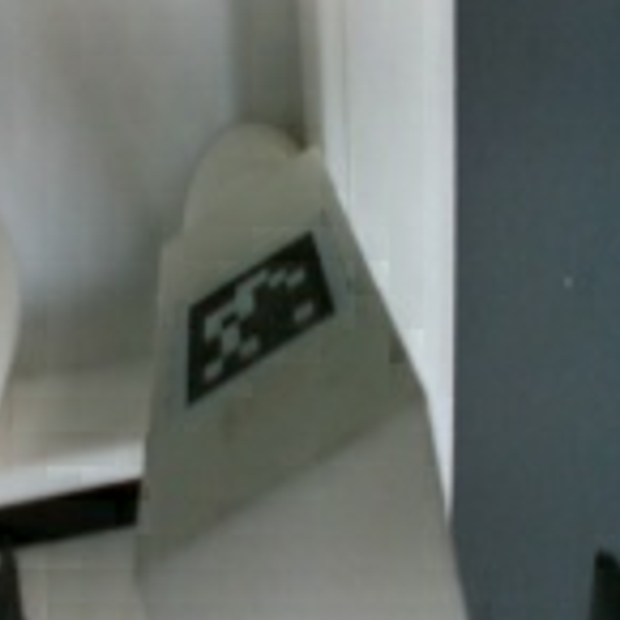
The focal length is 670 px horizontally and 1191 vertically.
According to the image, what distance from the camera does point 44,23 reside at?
137 millimetres

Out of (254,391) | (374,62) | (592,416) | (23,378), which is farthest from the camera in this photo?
(592,416)

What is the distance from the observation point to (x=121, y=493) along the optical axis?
0.526ft

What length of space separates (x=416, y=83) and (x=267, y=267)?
3.8 centimetres

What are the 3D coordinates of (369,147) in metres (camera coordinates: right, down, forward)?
(0.011, -0.017, 0.125)

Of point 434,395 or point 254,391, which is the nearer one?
point 254,391

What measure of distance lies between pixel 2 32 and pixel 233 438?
0.293ft

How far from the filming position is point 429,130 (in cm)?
12.6

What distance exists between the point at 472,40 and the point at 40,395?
0.352ft

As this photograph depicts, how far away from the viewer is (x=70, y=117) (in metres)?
0.141

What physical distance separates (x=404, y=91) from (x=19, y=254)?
0.085 m

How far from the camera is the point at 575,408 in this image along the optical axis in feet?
0.594

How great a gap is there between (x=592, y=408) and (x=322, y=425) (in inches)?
5.15

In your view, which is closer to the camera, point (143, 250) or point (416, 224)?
point (416, 224)

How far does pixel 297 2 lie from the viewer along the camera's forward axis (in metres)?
0.145

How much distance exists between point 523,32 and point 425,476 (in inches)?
4.15

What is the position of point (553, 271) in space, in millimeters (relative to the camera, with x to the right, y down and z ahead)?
(60, -6, 172)

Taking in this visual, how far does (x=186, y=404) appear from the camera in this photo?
8.8cm

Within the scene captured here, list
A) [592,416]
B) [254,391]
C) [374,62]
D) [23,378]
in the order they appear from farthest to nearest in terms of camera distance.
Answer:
[592,416] → [23,378] → [374,62] → [254,391]

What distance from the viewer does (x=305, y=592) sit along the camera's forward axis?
0.071 metres

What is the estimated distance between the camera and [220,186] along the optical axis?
13.8cm

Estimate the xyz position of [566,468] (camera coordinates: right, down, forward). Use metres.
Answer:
(0.067, 0.023, 0.184)
